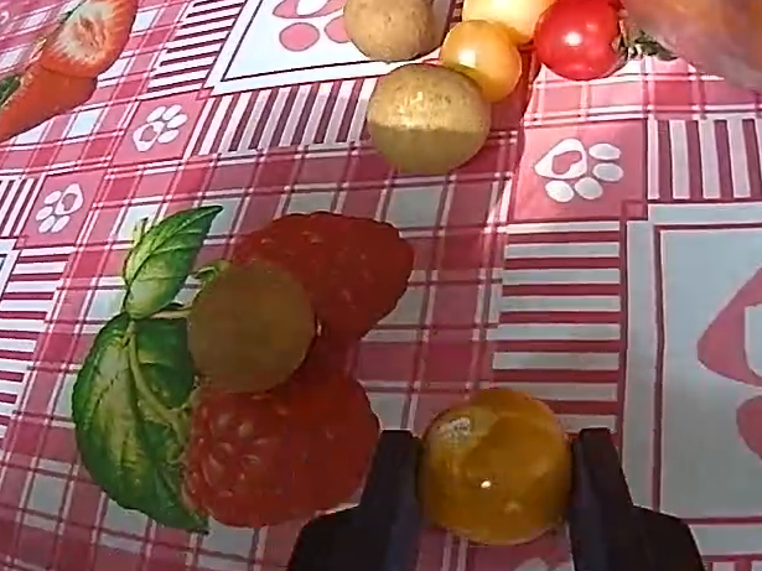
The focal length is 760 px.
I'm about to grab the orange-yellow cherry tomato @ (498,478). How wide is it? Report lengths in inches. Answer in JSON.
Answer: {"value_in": 0.9}
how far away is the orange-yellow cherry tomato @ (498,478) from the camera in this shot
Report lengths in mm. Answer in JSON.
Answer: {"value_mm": 112}
